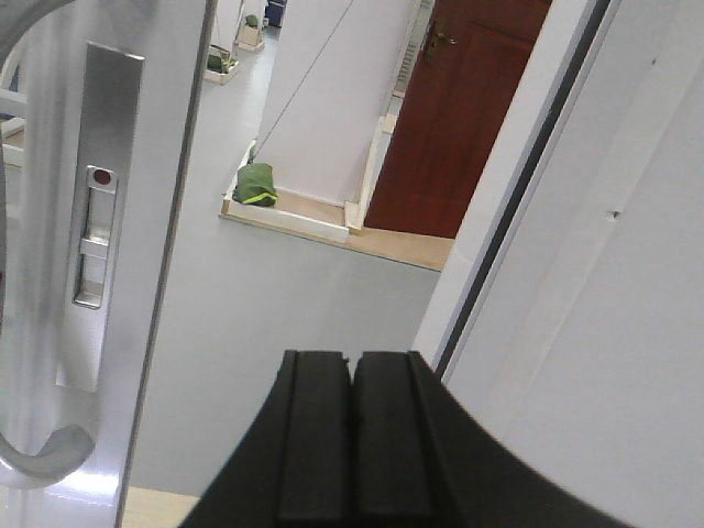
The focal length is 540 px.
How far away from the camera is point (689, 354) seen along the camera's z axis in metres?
0.328

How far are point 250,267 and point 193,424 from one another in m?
0.900

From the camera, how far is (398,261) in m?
2.723

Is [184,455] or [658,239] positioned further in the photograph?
[184,455]

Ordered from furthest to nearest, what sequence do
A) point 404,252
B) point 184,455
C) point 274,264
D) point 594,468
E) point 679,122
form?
point 404,252
point 274,264
point 184,455
point 594,468
point 679,122

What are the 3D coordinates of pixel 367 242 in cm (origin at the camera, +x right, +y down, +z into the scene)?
(11.7, -2.5, 281.1)

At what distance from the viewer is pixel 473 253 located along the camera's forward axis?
35.8cm

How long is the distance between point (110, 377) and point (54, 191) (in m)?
0.117

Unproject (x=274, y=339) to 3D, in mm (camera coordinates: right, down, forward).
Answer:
(-246, 319, 1885)

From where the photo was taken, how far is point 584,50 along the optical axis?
281 millimetres

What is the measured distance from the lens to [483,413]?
371mm

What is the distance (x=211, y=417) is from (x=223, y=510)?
152.2cm

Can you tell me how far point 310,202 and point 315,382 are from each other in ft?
9.819

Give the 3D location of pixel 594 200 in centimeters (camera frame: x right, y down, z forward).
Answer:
(14.1, -2.7, 30.8)

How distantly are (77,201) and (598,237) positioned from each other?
291mm

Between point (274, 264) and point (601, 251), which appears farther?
point (274, 264)

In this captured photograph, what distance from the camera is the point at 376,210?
116.21 inches

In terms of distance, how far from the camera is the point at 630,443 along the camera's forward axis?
37.7cm

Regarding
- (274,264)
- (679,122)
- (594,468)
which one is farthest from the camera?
(274,264)

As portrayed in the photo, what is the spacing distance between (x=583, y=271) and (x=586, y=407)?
0.104 metres

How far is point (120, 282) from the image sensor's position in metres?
0.304

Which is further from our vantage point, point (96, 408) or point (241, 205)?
point (241, 205)

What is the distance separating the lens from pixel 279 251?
247.2 cm
